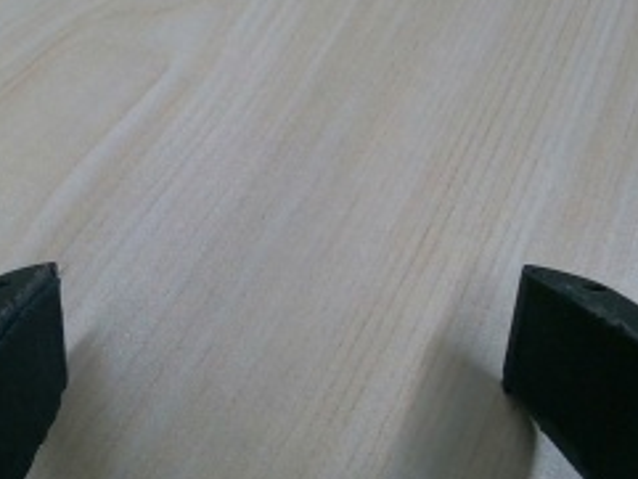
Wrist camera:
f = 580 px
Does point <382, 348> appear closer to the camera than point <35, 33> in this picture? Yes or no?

yes

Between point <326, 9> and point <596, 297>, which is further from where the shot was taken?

point <326, 9>

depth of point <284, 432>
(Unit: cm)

9.9

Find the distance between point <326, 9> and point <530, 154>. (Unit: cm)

6.4

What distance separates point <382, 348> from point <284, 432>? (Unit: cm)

2.4

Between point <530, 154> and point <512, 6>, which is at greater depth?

point <512, 6>

